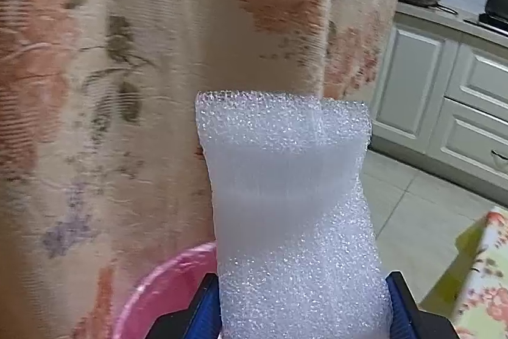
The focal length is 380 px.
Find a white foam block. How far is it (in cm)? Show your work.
Location: (299, 252)
Edge pixels: (217, 258), (375, 238)
Size in pixels = √((375 − 217)² + (258 − 238)²) = 159 px
Actual size ≈ 5.1 cm
Depth = focal length × actual size / size in pixels = 380 × 5.1 / 159 = 12.2 cm
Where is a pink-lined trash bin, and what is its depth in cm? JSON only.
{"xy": [159, 294], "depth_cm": 28.6}
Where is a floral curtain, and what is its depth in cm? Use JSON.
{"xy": [61, 32], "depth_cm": 13.7}
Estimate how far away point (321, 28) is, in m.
0.31
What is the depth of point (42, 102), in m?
0.13
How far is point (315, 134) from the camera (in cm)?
10.8
